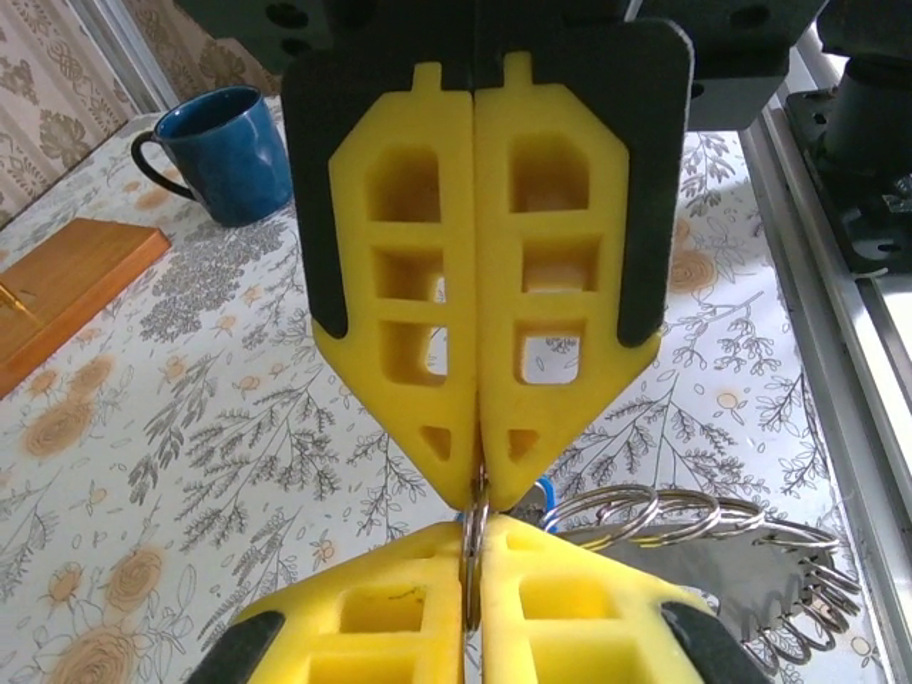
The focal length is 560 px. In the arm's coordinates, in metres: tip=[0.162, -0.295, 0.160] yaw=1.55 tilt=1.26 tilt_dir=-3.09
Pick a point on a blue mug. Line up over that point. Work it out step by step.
Blue mug: pixel (220, 138)
Spot straight below the gripper: (471, 546)
Gap right in the picture ~ -0.198 m
Gap up in the picture ~ 0.359 m
Picture right, in the arm's axes = (cos(yaw), sin(yaw)) = (cos(1.55), sin(1.55)) = (0.021, 1.000)
Picture up, in the arm's axes = (-sin(yaw), cos(yaw)) = (-1.000, 0.021)
Move = gap right * picture right + gap up * picture up = -0.198 * (0.021, 1.000) + 0.359 * (-1.000, 0.021) = (-0.363, -0.190) m
Goal = tip + move = (0.162, -0.295) + (-0.363, -0.190) = (-0.201, -0.485) m
Distance to move = sqrt((-0.363)**2 + (-0.190)**2) = 0.410 m
Lined up before moving (within 0.02 m)? 0.410 >= 0.02, so no
